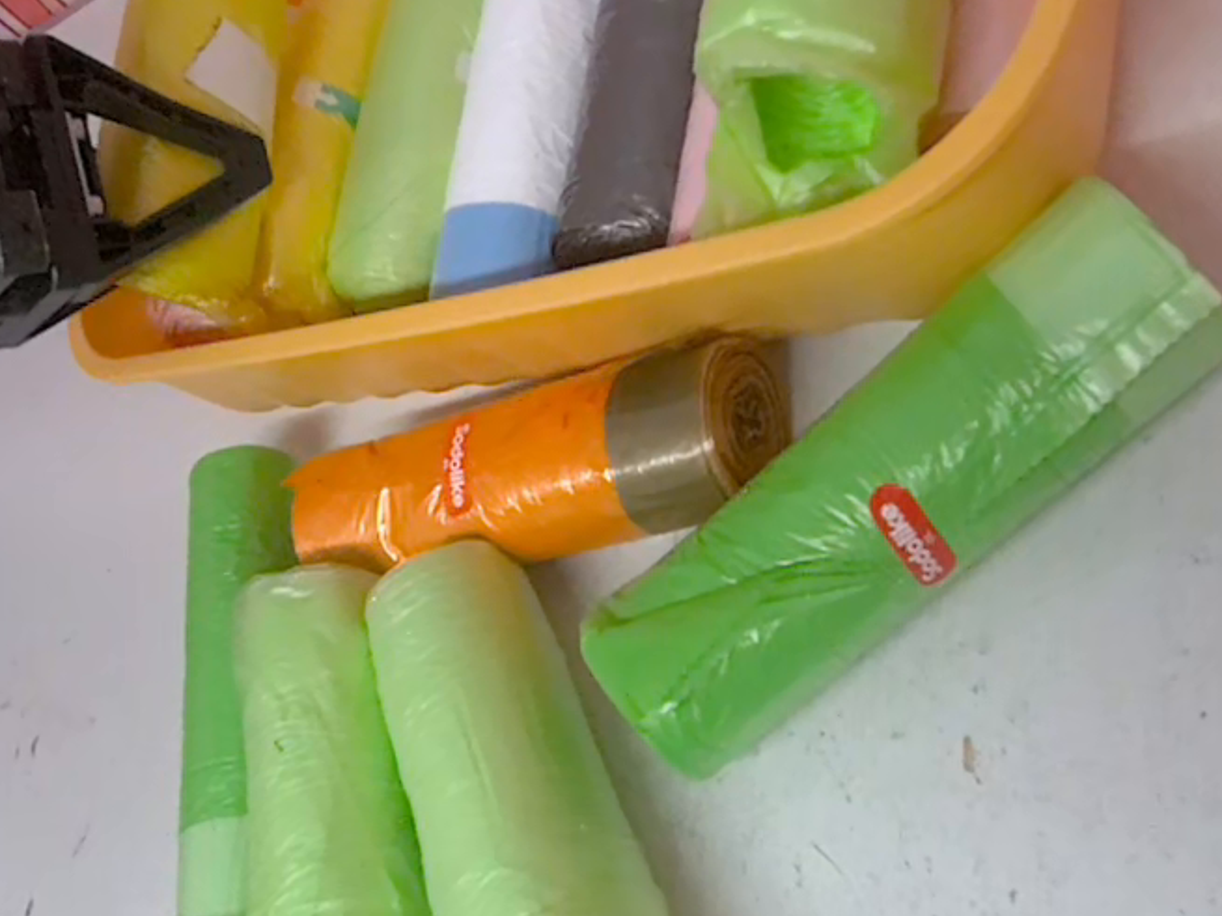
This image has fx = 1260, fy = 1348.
Would an on-camera flash light the thin green roll seen at (217, 687) more strongly than the labelled green roll seen at (907, 482)?
Answer:
No
Suppose the planner mirrors the frame horizontally. Which side, left or right, holds the labelled green roll seen at (907, 482)?
Answer:
Left
Suppose the pale green roll seen at (422, 62) and the labelled green roll seen at (907, 482) were shifted, keeping their distances from the camera, so it looked straight through both. Which would be at the back, the labelled green roll seen at (907, 482) or the pale green roll seen at (422, 62)?
Answer:
The pale green roll
Which half of the photo should I crop off to keep the thin green roll seen at (217, 687), left or right?
Answer:
Right
From the camera's perspective, is 'to the left of the labelled green roll seen at (907, 482)' a wrong description of where the orange roll seen at (506, 472) is?
Answer:
No
Suppose the image is a map with north at the bottom. Is the pale green roll seen at (422, 62) north of the thin green roll seen at (217, 687)?
Answer:
No
